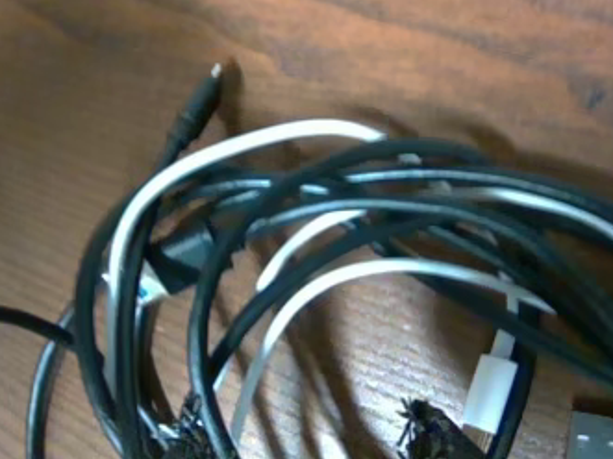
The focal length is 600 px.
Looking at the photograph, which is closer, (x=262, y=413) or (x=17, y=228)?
(x=262, y=413)

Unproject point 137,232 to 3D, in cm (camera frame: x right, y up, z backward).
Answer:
(-4.0, -0.1, -14.1)

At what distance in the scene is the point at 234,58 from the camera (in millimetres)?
185

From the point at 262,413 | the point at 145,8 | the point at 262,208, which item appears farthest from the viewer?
the point at 145,8

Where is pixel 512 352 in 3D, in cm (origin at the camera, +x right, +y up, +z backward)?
(4.6, -2.8, -13.5)

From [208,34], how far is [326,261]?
0.09 meters

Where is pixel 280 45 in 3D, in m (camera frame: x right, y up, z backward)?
(-0.008, 0.054, -0.178)

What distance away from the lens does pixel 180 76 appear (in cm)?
19.2

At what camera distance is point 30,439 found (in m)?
0.19

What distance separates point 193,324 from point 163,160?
0.185 ft

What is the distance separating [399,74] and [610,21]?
0.05 metres

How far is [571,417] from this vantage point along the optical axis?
5.16 inches

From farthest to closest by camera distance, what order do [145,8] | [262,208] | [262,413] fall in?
[145,8], [262,413], [262,208]

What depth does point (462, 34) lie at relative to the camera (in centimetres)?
15.7

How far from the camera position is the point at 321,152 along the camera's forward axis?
0.17 metres

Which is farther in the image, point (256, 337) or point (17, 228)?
point (17, 228)

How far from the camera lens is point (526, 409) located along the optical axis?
0.14 m

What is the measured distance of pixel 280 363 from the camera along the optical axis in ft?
0.54

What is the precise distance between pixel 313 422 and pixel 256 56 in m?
0.11

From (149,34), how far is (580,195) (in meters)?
0.14

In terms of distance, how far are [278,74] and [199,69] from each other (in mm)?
28

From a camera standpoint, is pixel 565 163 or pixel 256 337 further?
pixel 256 337

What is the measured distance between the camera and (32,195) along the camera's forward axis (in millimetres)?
212
